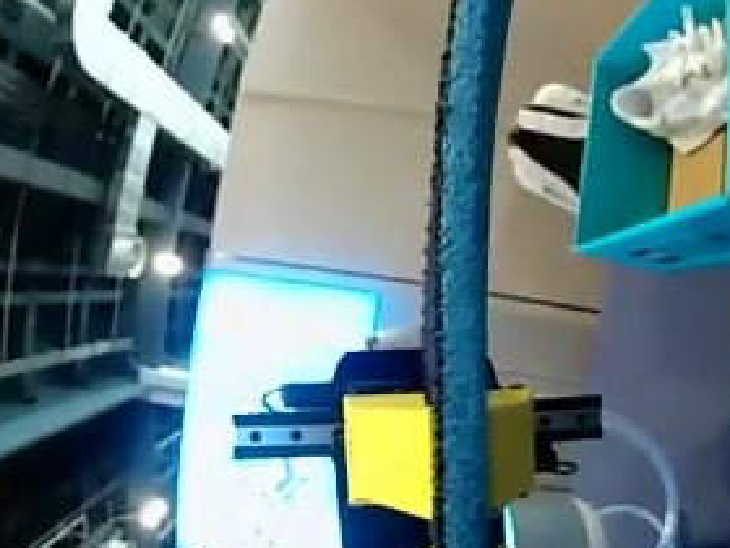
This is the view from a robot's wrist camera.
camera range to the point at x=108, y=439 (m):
5.70
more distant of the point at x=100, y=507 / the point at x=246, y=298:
point at x=100, y=507
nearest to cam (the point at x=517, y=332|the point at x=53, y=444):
point at x=517, y=332
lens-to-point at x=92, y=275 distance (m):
5.49
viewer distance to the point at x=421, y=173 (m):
2.08
